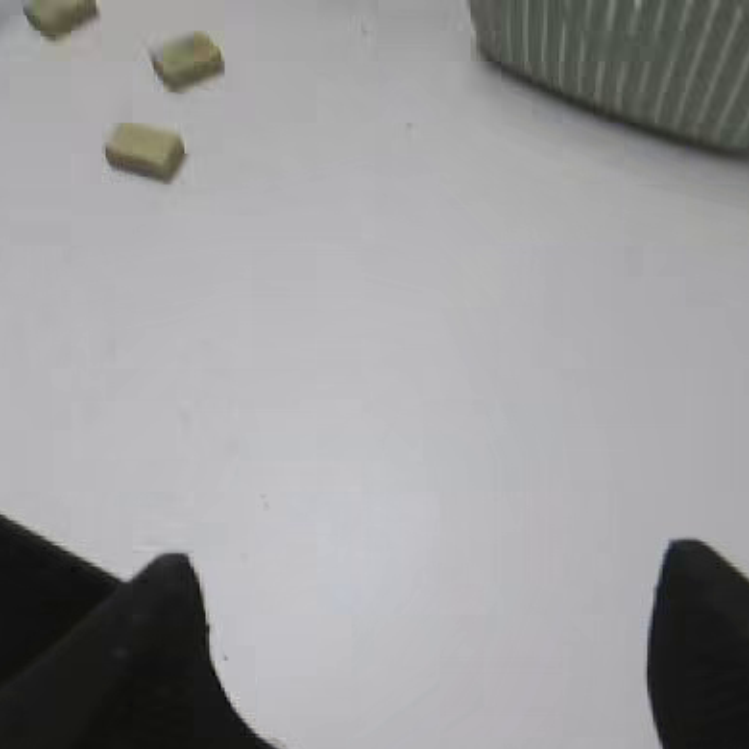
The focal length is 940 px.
Query: Tell me whether the small olive eraser at pixel (x=139, y=148) is left or right of the end effector.
Result: left
Query: Still short of the small olive eraser at pixel (x=139, y=148) after the jaws advance 90 centimeters straight ahead?
Result: no
